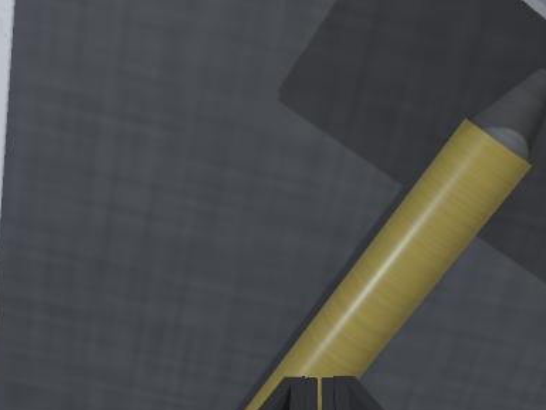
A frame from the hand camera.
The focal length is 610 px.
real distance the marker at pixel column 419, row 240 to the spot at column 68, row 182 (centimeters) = 9
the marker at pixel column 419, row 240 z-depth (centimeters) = 14
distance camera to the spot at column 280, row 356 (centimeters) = 17
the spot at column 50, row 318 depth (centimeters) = 17
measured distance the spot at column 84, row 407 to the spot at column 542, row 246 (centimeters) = 13
